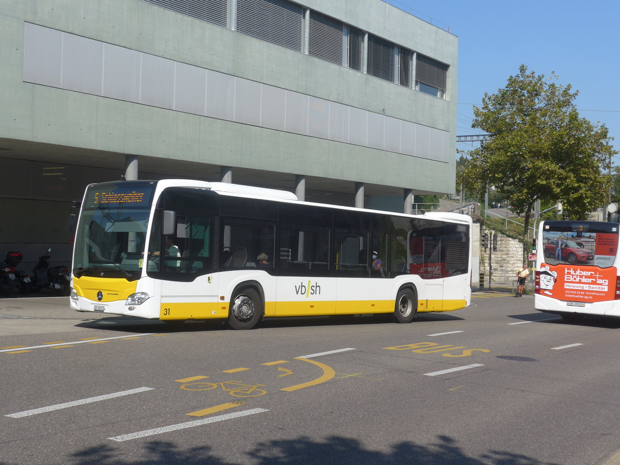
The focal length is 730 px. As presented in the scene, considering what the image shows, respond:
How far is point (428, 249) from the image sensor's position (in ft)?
64.3

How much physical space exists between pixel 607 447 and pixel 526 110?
35.0 metres

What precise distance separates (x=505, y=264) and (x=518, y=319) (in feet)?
136

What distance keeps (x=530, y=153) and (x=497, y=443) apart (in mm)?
32774

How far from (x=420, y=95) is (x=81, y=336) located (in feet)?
88.1

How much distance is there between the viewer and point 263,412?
707 cm

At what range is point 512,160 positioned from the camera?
37.3 metres

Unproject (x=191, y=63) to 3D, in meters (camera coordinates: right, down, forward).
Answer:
(-4.12, -5.88, 25.20)

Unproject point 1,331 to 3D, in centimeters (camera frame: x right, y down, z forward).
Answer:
(-569, 183, 1336)

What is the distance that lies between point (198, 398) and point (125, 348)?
13.3ft

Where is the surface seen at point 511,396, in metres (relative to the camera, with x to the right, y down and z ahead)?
(2.39, 1.94, 8.61)

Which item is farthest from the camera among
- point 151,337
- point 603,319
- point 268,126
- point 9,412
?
point 268,126

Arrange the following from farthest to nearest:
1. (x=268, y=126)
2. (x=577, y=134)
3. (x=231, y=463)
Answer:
(x=577, y=134)
(x=268, y=126)
(x=231, y=463)

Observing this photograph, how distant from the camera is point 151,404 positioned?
719 centimetres

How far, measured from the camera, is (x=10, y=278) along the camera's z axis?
22.4m

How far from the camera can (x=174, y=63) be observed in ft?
80.8

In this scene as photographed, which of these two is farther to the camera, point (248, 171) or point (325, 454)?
point (248, 171)

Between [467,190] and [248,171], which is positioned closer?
[248,171]

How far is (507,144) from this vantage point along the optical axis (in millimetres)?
37188

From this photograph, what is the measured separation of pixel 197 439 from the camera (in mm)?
5914

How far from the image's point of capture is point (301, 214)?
16266mm

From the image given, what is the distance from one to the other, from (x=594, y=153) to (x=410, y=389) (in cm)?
3241

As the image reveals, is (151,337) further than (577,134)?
No
